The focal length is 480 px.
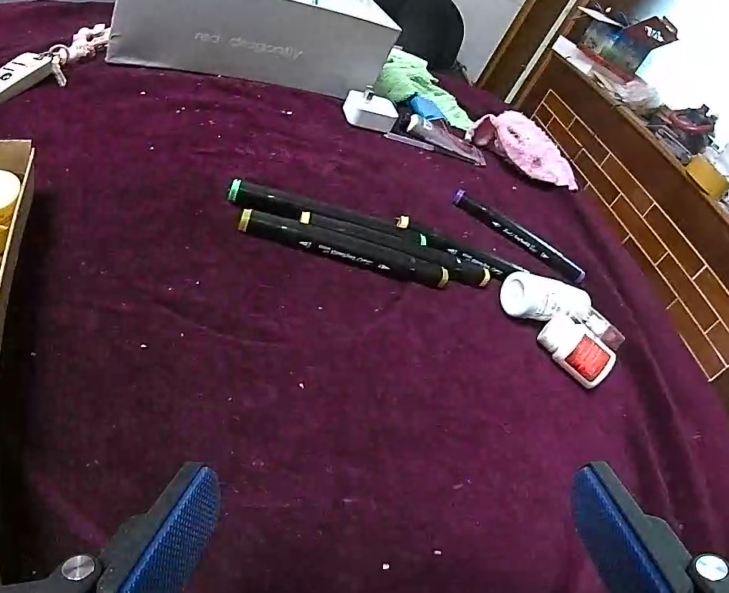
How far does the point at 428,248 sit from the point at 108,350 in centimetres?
22.2

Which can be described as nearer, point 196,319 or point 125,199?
point 196,319

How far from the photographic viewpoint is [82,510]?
15.0cm

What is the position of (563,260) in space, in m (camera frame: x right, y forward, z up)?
(0.186, 0.417, 0.037)

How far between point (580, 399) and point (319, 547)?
0.735 feet

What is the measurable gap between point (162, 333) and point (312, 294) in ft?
0.31

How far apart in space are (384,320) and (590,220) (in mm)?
364

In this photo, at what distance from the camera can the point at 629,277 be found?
0.47 m

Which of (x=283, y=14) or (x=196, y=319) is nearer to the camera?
(x=196, y=319)

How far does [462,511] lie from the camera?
0.22 metres

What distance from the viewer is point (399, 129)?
1.607ft

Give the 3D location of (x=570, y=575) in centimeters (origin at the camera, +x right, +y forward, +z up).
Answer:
(11.3, 20.9, -15.2)

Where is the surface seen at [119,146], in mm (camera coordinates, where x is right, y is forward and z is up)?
(-182, 305, 114)

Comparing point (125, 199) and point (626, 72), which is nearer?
point (125, 199)

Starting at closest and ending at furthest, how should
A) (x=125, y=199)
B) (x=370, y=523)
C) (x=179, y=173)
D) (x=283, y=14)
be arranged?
(x=370, y=523) → (x=125, y=199) → (x=179, y=173) → (x=283, y=14)

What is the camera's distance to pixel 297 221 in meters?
0.31

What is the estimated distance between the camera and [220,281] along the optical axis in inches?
10.23

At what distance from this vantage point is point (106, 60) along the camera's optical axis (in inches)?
14.74

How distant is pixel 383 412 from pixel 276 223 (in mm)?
134

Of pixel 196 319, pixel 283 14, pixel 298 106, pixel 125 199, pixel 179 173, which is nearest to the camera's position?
pixel 196 319

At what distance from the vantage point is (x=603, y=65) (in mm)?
1098

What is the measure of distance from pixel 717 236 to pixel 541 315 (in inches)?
30.76

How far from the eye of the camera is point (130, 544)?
7.3 centimetres
